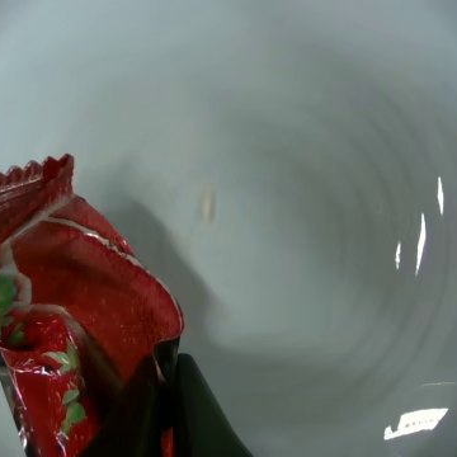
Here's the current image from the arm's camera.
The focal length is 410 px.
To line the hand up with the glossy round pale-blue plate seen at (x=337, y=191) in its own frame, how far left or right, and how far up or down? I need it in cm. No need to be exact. right 4; up 3
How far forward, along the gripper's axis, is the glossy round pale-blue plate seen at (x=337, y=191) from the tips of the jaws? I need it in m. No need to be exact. 0.03
